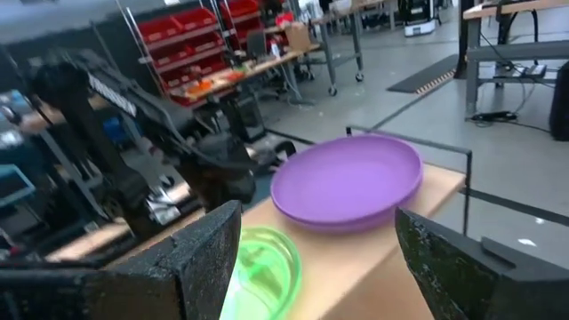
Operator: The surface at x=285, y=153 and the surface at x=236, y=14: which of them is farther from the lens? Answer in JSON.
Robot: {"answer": "surface at x=236, y=14"}
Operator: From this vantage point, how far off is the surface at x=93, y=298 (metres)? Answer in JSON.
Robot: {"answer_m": 0.04}
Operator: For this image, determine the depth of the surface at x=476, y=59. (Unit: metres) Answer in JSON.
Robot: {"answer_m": 2.26}
